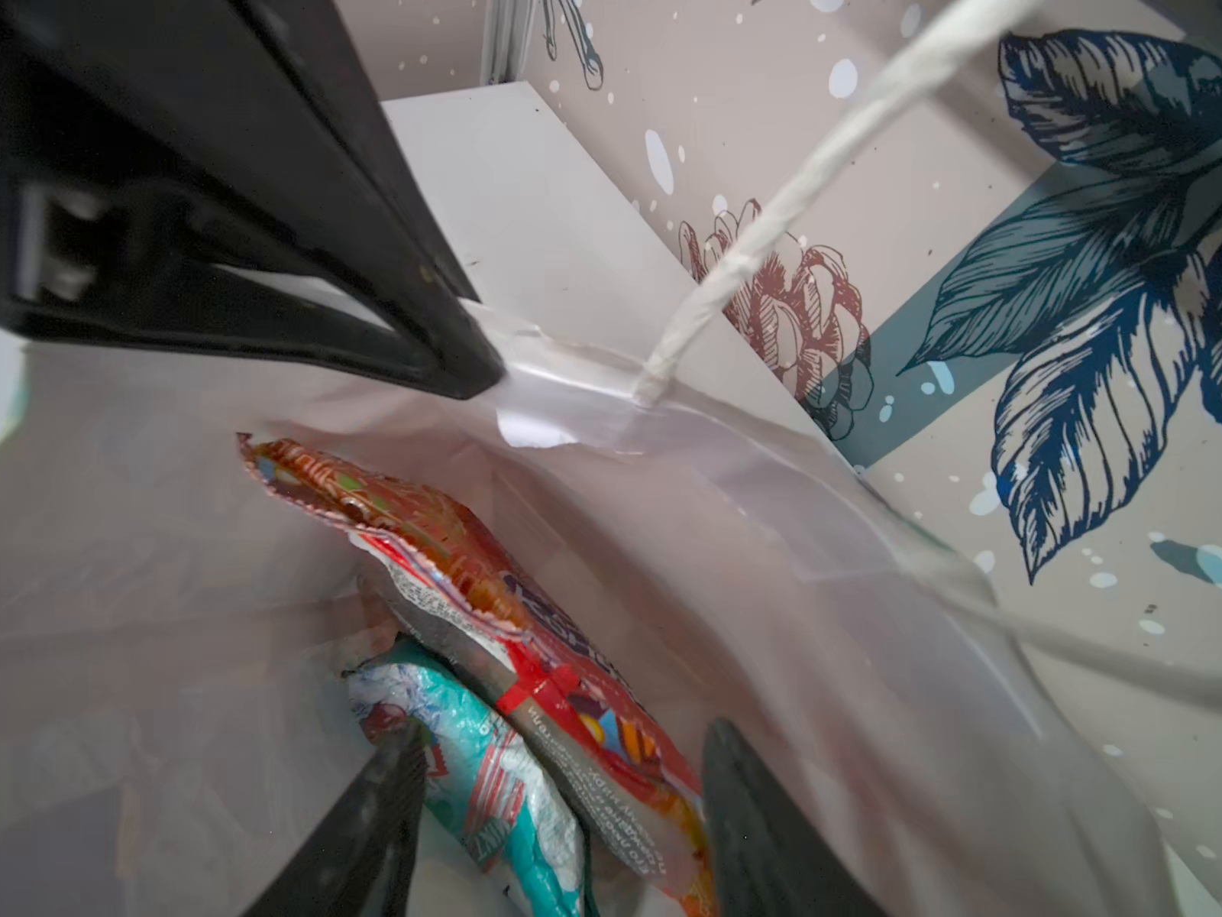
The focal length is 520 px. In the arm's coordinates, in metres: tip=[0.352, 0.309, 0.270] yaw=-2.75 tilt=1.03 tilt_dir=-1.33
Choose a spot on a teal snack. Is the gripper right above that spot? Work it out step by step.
Teal snack: at (495, 800)
Where the gripper would land: (482, 767)
Gap right in the image ≈ 0.007 m
Gap up in the image ≈ -0.011 m
Image right, in the arm's axes = (cos(yaw), sin(yaw)) = (cos(-2.75), sin(-2.75)) = (-0.924, -0.382)
Image up, in the arm's axes = (-sin(yaw), cos(yaw)) = (0.382, -0.924)
Move = gap right × image right + gap up × image up = 0.007 × (-0.924, -0.382) + (-0.011) × (0.382, -0.924) = (-0.011, 0.007) m
New position = tip + move = (0.352, 0.309) + (-0.011, 0.007) = (0.341, 0.316) m
Length of the move = √((-0.011)² + 0.007²) = 0.013 m
Lined up (within 0.02 m)? 0.013 < 0.02, so yes
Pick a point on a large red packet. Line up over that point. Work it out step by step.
Large red packet: at (454, 581)
Where the gripper would land: (482, 767)
Gap right in the image ≈ -0.023 m
Gap up in the image ≈ 0.039 m
Image right, in the arm's axes = (cos(yaw), sin(yaw)) = (cos(-2.75), sin(-2.75)) = (-0.924, -0.382)
Image up, in the arm's axes = (-sin(yaw), cos(yaw)) = (0.382, -0.924)
Move = gap right × image right + gap up × image up = -0.023 × (-0.924, -0.382) + 0.039 × (0.382, -0.924) = (0.036, -0.027) m
New position = tip + move = (0.352, 0.309) + (0.036, -0.027) = (0.388, 0.282) m
Length of the move = √(0.036² + (-0.027)²) = 0.045 m
Lined up already (within 0.02 m)? 0.045 ≥ 0.02, so no
